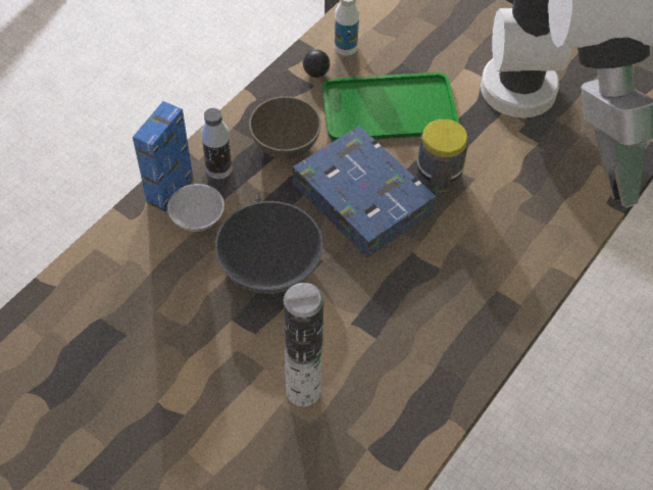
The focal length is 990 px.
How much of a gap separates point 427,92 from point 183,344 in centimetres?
68.6

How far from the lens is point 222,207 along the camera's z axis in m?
1.69

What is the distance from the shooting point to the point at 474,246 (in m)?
1.69

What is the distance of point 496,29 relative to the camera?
5.906 ft

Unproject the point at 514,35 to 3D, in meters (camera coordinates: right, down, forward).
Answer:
(0.328, -0.366, 1.731)

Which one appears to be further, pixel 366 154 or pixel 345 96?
pixel 345 96

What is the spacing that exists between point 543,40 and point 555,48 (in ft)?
0.09

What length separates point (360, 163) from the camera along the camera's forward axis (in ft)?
5.66

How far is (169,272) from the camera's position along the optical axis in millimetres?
1651

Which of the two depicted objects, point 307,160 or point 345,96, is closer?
point 307,160

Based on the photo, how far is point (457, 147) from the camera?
1.67 metres

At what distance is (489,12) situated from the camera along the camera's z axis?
2.02 meters

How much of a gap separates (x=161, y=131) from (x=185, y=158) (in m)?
0.12

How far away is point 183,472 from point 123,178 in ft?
5.05

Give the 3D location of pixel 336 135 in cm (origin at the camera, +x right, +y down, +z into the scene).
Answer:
(1.8, -20.0, 181.0)

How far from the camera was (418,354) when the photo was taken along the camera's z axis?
5.153 ft

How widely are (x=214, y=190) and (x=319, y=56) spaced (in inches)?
13.96

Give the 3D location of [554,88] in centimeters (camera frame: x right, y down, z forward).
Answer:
(42.6, -29.2, 185.3)

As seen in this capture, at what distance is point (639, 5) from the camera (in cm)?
112.1

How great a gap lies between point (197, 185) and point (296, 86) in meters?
0.32

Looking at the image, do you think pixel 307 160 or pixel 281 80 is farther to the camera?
pixel 281 80
